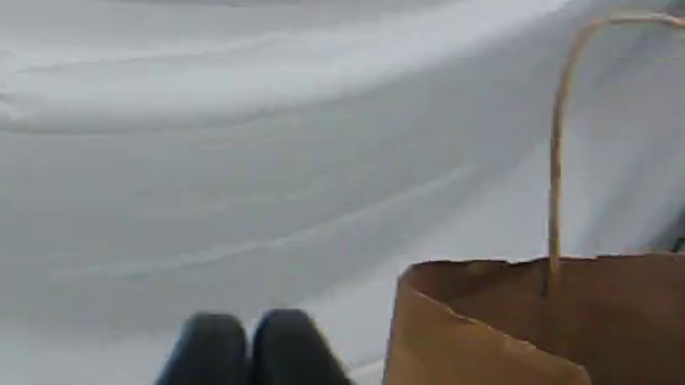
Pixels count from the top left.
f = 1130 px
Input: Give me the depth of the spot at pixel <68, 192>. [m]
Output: 1.094
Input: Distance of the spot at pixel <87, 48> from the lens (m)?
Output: 1.031
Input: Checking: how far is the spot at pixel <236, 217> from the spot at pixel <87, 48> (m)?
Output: 0.273
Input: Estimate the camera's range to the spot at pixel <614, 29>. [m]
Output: 1.391
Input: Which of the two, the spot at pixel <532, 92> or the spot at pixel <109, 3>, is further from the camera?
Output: spot at pixel <532, 92>
